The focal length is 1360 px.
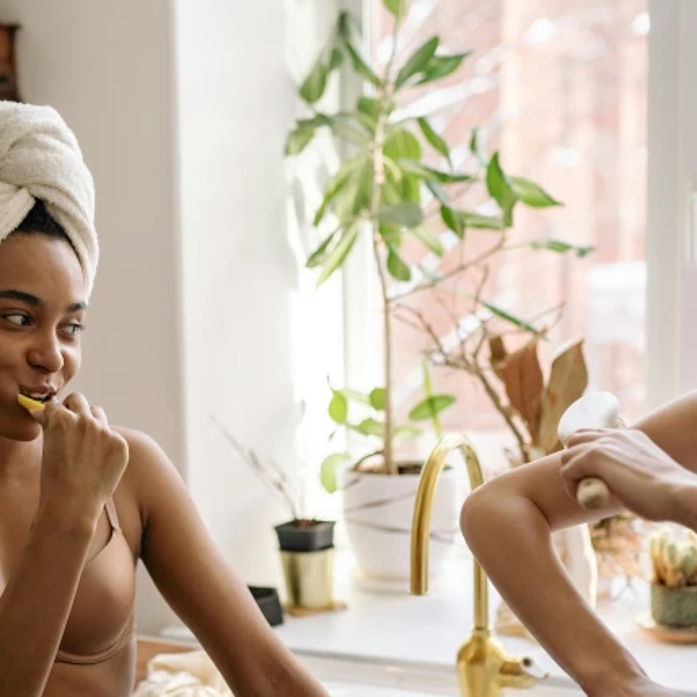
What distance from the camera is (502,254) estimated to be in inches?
93.8

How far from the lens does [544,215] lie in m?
2.35

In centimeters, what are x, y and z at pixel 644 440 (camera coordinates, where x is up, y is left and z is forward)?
(-8, -25, 114)

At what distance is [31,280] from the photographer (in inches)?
51.2

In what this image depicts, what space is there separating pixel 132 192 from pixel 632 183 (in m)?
0.82

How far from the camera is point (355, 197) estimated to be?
89.3 inches

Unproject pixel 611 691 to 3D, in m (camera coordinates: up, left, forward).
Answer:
(-0.29, -0.22, 1.12)

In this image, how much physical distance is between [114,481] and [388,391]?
1032mm

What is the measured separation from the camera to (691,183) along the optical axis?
7.06ft

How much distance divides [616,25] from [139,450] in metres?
1.22

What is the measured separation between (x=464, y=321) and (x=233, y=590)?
3.42ft

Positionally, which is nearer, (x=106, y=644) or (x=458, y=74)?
(x=106, y=644)

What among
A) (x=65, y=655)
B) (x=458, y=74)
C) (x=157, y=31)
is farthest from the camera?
(x=458, y=74)

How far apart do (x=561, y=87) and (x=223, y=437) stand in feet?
2.70

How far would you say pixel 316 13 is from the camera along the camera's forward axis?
2377 mm

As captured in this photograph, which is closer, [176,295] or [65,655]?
[65,655]

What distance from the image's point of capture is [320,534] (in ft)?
7.00

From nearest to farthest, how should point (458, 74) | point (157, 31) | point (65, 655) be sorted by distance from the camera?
point (65, 655) < point (157, 31) < point (458, 74)

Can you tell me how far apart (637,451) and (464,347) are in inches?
46.4

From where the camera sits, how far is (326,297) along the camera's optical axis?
2.45m

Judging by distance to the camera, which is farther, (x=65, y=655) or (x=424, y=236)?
(x=424, y=236)

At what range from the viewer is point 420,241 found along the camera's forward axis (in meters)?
2.22

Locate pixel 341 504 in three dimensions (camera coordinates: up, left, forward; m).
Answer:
(-0.28, 0.01, 2.43)
